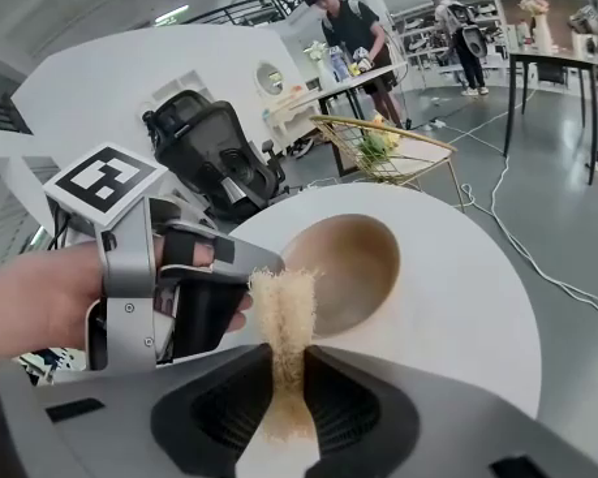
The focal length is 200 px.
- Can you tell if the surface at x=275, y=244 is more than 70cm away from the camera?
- no
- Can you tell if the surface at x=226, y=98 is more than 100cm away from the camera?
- yes
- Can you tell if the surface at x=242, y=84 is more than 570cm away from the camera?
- no
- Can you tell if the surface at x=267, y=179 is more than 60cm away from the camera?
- yes
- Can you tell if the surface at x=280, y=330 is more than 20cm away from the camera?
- no
